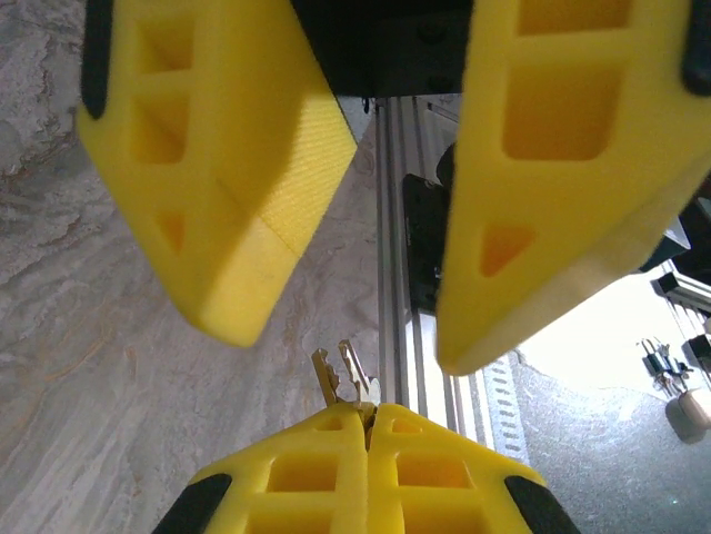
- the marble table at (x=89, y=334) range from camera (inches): 11.7
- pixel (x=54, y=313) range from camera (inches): 11.6
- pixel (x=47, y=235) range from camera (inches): 12.6
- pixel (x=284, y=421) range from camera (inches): 12.8
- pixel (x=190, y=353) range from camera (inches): 12.7
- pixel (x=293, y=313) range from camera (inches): 15.0
